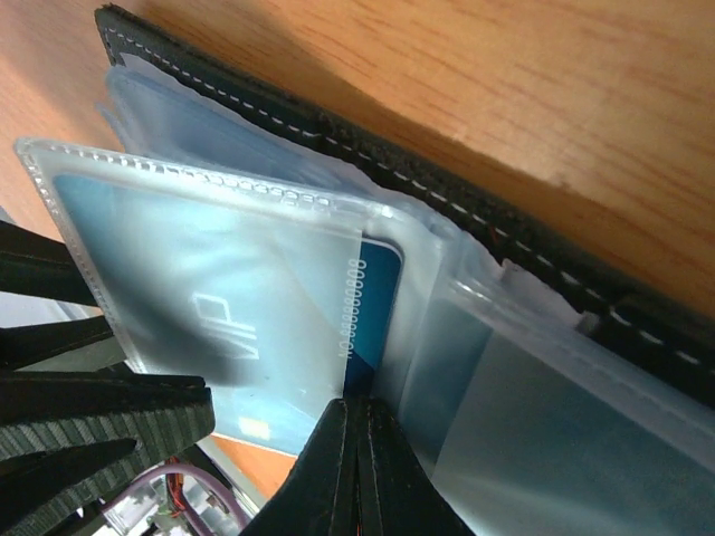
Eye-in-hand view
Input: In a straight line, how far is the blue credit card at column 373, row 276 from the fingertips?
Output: Around 1.8 in, I'd say.
